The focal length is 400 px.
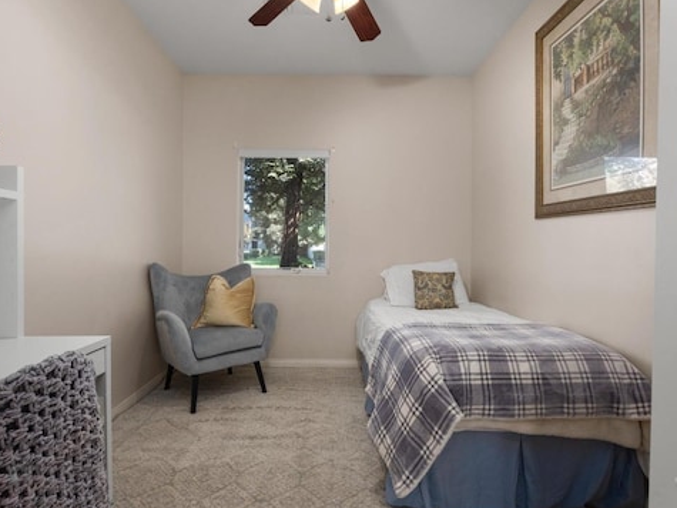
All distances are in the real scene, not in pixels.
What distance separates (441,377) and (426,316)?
49.9 inches

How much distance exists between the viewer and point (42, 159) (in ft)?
6.12

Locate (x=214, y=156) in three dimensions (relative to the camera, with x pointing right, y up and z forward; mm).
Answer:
(-1167, 920, 3736)

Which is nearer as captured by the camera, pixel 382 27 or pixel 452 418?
pixel 452 418

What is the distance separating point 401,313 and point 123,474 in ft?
6.37

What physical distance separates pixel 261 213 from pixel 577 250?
105 inches

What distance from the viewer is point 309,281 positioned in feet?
12.4

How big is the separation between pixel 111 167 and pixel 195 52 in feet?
4.67

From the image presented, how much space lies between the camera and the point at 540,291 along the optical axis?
2.56m

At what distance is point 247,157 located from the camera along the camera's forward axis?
3.78 m

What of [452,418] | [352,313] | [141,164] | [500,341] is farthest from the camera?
[352,313]

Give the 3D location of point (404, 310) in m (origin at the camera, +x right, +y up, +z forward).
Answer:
(0.51, -0.44, 3.13)

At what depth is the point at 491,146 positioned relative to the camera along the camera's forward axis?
3.36 metres

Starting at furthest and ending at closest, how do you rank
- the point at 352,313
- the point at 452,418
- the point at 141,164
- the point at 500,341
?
the point at 352,313
the point at 141,164
the point at 500,341
the point at 452,418

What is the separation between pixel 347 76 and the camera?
3.75 meters

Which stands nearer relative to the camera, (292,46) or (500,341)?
(500,341)

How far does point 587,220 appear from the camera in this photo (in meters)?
2.13

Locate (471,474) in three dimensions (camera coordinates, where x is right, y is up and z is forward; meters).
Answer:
(0.55, -0.91, 1.65)

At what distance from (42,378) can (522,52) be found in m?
3.25

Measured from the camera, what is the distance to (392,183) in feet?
12.4

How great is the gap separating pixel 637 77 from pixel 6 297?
2.71 m

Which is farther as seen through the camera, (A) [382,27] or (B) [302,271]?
(B) [302,271]

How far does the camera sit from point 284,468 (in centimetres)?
200
